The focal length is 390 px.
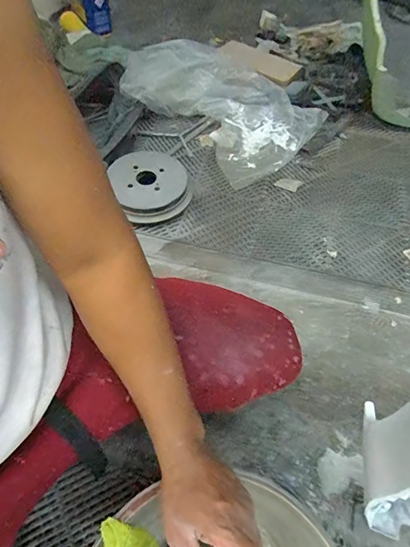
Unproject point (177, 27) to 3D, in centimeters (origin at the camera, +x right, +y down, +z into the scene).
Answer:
(-14.3, -129.7, 206.4)

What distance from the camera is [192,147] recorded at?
1.187m

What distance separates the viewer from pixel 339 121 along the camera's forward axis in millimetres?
1277

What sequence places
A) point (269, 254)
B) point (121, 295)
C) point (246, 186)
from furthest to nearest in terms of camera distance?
point (246, 186), point (269, 254), point (121, 295)

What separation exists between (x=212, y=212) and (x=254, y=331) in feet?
1.992

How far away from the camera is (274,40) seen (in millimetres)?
1516

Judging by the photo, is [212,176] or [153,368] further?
[212,176]

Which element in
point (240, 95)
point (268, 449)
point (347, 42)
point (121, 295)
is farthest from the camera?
point (347, 42)

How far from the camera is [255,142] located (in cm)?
123.3

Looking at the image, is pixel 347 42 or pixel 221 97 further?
pixel 347 42

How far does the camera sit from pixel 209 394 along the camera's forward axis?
50.7cm

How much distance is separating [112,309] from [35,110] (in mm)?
183

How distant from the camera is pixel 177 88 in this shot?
1.222m

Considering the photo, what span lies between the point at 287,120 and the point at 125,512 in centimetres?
114.6

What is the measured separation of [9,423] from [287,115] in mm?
1162

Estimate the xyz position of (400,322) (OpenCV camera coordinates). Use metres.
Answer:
(0.462, 0.116, 0.923)

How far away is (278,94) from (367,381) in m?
0.907

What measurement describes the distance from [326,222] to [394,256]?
7.50 inches

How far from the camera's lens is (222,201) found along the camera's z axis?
1.092m

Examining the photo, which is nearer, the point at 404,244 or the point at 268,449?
the point at 268,449

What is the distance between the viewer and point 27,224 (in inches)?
13.28

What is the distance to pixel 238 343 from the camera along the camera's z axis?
0.514m

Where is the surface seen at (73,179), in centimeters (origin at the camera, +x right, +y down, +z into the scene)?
(-11.1, -7.9, 33.1)
